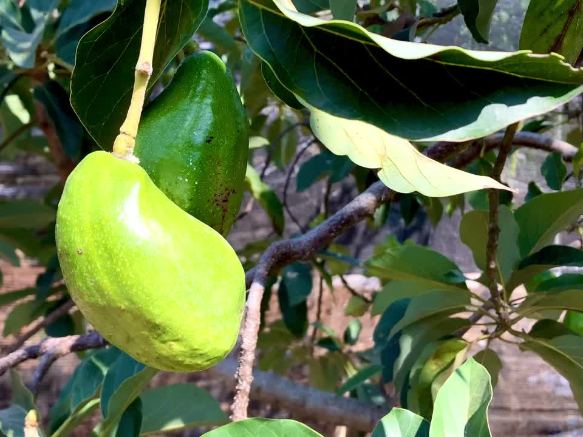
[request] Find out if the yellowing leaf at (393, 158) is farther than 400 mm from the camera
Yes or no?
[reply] Yes.
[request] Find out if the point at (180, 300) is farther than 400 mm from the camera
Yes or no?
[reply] Yes.
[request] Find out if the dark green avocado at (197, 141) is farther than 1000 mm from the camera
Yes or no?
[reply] No.
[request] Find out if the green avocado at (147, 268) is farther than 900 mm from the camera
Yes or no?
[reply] No.
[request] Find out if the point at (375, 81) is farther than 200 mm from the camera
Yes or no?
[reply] Yes.
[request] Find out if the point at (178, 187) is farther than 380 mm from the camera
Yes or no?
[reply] Yes.
